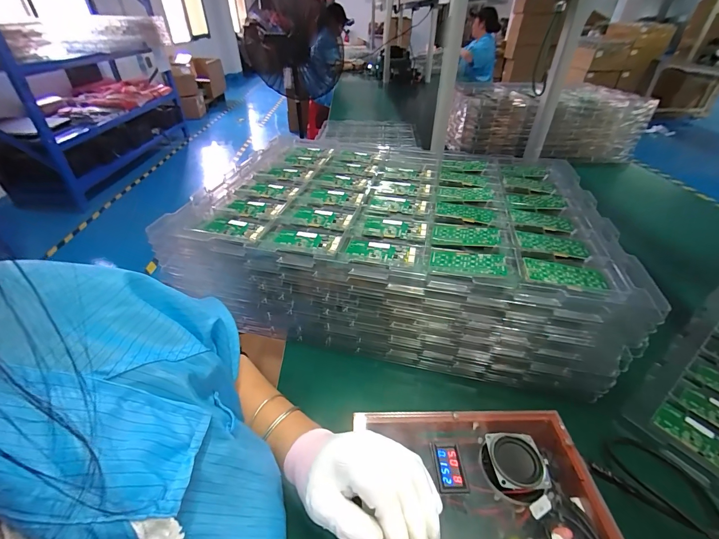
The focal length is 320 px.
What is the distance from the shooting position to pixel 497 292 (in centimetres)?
38.8

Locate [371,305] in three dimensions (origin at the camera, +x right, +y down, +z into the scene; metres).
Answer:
(0.017, 0.050, 0.449)

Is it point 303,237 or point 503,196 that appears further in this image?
point 503,196

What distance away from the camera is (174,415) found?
7.85 inches

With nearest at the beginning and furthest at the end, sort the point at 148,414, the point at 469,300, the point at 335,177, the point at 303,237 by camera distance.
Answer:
the point at 148,414 < the point at 469,300 < the point at 303,237 < the point at 335,177

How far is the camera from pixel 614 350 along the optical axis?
0.391m

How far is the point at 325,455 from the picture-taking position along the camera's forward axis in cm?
27.9

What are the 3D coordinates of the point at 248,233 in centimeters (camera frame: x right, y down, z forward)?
(-16.4, -5.3, 47.7)

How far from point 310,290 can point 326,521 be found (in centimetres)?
27.2

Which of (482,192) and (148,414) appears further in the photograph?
(482,192)

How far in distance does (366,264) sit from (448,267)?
0.347 ft

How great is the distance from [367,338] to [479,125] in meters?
0.995

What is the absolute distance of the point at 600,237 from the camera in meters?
0.464

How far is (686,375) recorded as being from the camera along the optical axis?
0.491 meters

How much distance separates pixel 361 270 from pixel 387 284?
1.54 inches

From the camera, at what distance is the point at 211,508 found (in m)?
0.206

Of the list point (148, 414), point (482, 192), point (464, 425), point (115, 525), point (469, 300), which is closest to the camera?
point (115, 525)

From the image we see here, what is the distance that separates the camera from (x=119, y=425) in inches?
6.74

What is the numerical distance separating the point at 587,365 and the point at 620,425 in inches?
4.25

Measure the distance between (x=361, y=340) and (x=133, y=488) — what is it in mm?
366

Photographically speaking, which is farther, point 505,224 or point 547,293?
point 505,224

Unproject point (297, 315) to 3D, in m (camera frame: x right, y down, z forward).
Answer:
(-0.095, 0.070, 0.501)

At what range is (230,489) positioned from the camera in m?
0.222
